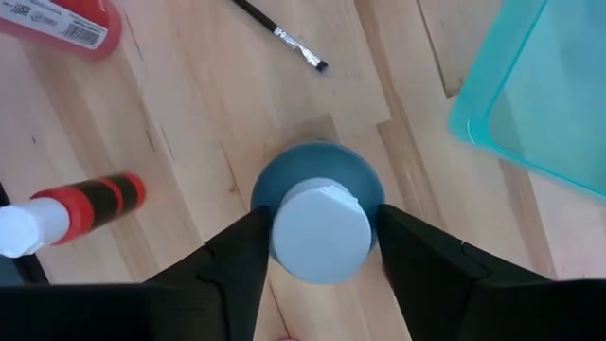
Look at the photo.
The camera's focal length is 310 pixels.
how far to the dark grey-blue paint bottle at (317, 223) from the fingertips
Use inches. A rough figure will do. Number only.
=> 1
